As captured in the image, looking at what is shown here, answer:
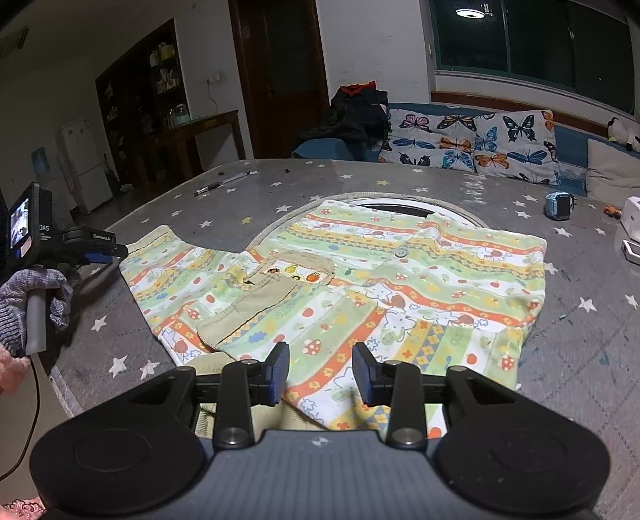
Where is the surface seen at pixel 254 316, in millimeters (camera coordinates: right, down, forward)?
(-55, 33, 247)

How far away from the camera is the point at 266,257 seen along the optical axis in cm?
34.7

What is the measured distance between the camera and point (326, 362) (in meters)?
0.203

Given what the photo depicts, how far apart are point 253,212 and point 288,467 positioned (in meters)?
0.469

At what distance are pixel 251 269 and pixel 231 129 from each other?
2.878 m

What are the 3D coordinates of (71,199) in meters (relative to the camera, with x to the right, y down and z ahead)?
(-3.743, -1.156, 3.182)

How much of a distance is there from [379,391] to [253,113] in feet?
9.659

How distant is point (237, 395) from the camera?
73mm

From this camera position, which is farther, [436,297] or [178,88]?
[178,88]

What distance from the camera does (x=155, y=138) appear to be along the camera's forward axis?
7.352 ft

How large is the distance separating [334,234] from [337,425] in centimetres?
26.6

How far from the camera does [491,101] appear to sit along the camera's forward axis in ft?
5.695

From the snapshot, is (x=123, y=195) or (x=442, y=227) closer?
(x=442, y=227)

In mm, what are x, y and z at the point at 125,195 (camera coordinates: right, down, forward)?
(-2908, -1212, 3624)

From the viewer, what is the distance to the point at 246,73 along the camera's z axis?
7.307 ft

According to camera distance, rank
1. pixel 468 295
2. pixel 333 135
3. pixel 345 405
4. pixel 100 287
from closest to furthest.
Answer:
1. pixel 345 405
2. pixel 468 295
3. pixel 100 287
4. pixel 333 135

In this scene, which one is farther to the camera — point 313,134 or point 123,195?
point 123,195

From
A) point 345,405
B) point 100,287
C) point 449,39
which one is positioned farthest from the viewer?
point 449,39

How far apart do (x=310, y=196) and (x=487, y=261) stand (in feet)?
1.036

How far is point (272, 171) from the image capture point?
0.677m

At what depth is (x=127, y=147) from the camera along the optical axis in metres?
3.397

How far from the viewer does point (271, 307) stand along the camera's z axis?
0.254 meters

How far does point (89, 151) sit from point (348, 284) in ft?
15.760
